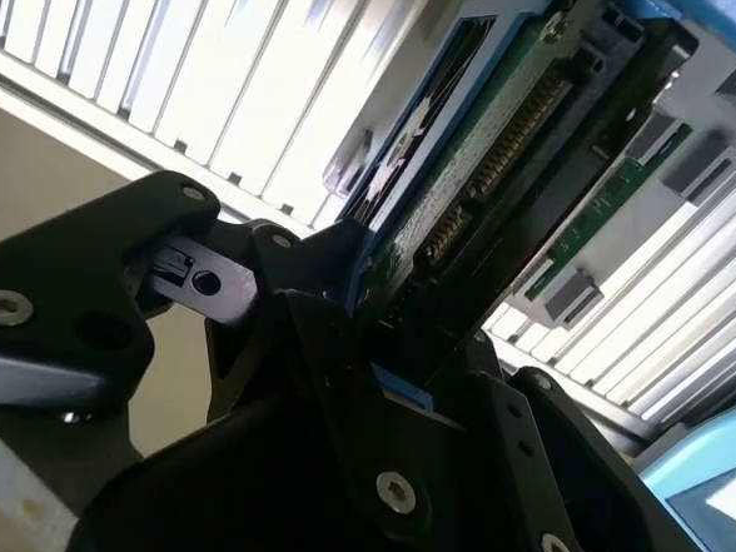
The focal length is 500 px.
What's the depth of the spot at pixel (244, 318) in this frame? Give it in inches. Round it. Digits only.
4
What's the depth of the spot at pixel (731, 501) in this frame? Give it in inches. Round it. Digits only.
16
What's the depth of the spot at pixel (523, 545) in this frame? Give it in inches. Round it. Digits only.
3
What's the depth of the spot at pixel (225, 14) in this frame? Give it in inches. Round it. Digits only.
11
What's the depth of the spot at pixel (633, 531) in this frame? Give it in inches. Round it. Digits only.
3
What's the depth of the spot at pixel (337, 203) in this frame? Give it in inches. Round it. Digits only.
13
